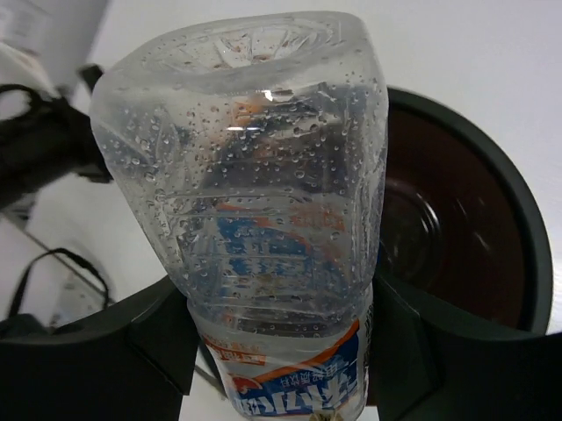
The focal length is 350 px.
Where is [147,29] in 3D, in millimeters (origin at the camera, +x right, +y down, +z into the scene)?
(-215, -286, 527)

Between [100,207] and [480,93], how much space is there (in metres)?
0.557

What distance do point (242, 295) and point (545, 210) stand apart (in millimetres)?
384

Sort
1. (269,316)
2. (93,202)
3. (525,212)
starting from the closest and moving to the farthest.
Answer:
(269,316) < (525,212) < (93,202)

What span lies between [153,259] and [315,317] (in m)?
0.471

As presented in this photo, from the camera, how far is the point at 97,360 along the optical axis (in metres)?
0.060

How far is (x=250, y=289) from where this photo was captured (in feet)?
0.316

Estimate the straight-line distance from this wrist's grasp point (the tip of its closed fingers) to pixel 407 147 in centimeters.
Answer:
11.7

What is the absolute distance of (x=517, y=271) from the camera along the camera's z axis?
160 millimetres

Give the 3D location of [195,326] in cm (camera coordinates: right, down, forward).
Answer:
(-3.3, 4.0, 12.2)

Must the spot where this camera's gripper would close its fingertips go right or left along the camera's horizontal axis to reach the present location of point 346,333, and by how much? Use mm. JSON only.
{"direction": "right", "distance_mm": 20}

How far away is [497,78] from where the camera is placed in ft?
1.221

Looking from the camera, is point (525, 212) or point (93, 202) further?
point (93, 202)

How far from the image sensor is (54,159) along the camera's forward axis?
296 millimetres

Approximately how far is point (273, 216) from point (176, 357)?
0.055 metres

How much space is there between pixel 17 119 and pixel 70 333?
30.2cm

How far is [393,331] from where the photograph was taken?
0.097 m

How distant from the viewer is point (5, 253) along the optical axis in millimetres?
623

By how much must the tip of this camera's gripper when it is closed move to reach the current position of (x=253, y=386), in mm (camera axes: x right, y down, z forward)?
(-8, 34, -38)

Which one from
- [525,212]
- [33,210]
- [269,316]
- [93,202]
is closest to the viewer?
[269,316]

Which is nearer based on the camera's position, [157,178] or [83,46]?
[157,178]

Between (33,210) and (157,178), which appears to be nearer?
(157,178)

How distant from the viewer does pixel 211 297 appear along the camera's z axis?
0.099 metres

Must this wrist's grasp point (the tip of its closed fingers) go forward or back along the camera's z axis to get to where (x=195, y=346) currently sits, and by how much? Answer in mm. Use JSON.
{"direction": "back", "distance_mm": 26}

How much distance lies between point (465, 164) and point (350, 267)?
0.119m

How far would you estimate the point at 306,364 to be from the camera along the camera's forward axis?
0.103 m

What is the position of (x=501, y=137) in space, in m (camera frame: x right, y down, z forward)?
(0.232, -0.084, 0.370)
